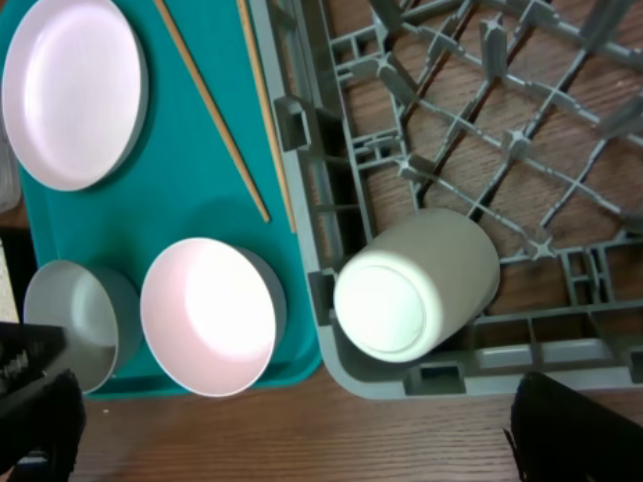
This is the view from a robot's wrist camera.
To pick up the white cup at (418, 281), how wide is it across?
About 5.7 cm.
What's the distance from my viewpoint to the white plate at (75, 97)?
About 43.5 cm.
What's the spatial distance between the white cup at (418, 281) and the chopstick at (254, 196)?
About 18.6 cm.
